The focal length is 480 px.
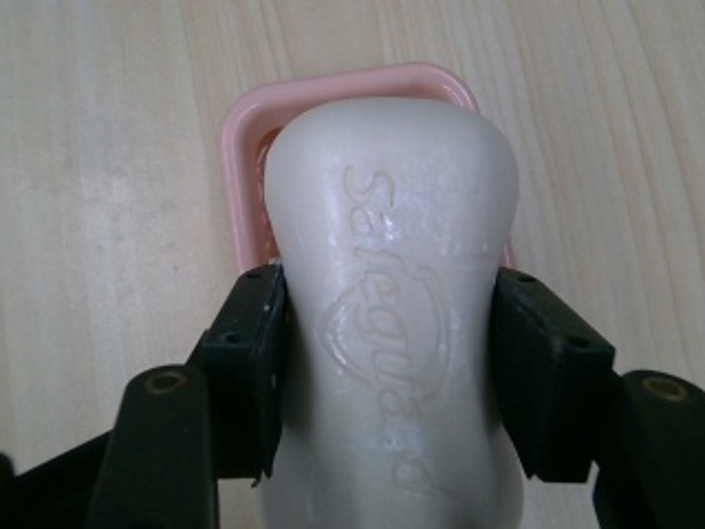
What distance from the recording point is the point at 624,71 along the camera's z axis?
0.195m

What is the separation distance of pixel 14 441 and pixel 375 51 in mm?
197

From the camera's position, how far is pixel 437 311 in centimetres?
7.0

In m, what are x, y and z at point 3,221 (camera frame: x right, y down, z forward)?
(-0.130, -0.016, 0.173)

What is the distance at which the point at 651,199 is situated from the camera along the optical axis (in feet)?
0.624

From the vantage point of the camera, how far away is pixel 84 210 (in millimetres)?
176

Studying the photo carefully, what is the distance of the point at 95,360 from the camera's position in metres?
0.170

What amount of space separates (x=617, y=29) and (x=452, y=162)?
0.175m

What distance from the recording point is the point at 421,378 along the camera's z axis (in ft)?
0.225

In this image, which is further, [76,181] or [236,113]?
[76,181]

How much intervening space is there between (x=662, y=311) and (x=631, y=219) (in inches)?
1.46

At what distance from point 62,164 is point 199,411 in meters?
0.162

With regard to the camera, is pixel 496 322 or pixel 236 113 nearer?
pixel 496 322

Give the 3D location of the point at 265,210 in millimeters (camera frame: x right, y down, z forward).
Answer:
(-27, -17, 150)

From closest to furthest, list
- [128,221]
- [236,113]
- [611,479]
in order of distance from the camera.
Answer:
[611,479] → [236,113] → [128,221]

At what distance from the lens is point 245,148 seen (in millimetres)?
148

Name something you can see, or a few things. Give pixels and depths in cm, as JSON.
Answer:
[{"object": "pink plastic soap dish", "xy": [250, 144], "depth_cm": 14.9}]

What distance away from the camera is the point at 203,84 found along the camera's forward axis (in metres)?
0.184
